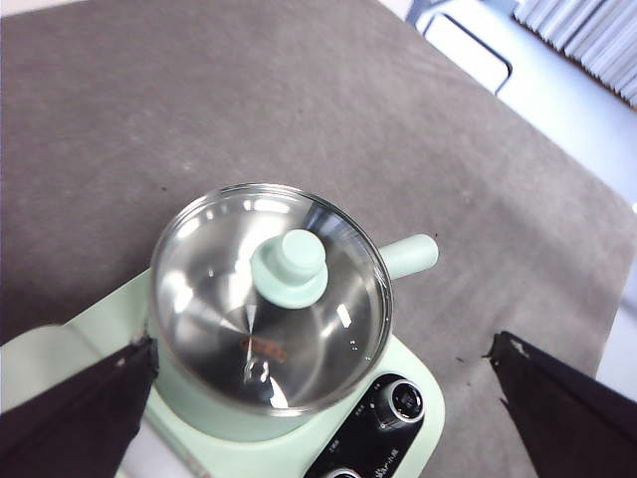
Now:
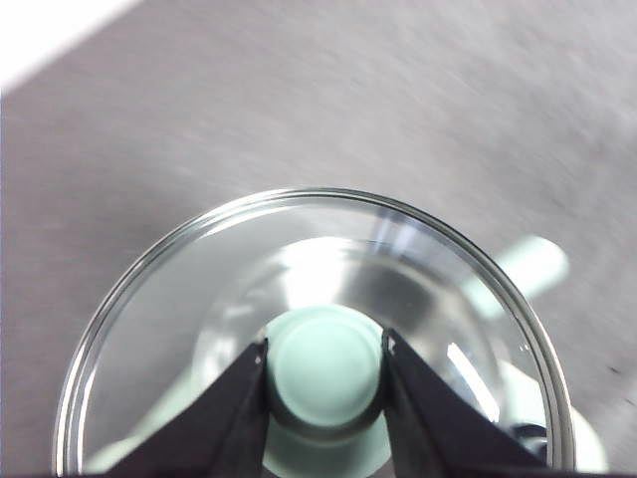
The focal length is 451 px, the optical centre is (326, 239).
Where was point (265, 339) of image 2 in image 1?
moved
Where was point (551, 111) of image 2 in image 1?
[441, 170]
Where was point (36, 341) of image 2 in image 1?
out of view
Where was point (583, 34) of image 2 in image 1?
[472, 124]
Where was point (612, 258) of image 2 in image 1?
[469, 281]
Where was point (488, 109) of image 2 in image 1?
[396, 157]
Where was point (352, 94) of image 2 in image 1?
[295, 119]
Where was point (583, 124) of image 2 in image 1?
[462, 185]
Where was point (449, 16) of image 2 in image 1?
[378, 85]
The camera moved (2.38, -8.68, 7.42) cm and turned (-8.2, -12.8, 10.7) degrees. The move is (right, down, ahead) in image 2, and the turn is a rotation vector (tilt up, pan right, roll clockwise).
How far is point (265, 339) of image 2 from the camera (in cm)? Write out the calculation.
Match in image 1: it moved, so can't triangulate
Estimated depth ≈ 11.5 cm
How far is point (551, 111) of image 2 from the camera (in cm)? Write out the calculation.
Match in image 1: (441, 170)
Lens distortion: small
With the camera's turn undone = (441, 170) rotated by (8.2, 12.8, -10.7) degrees = (539, 60)
Parallax in y = 60 - 111 = -51 px
Pixels from centre = 60 - 239 = -179 px
Depth = (focal length × move down - pixels from centre × move ahead) / parallax = (451 × (-8.68) - (-179) × 7.42) / (-51) = (-3914.68 - (-1328.18)) / (-51) = -2586.5 / (-51) = 50.7 cm
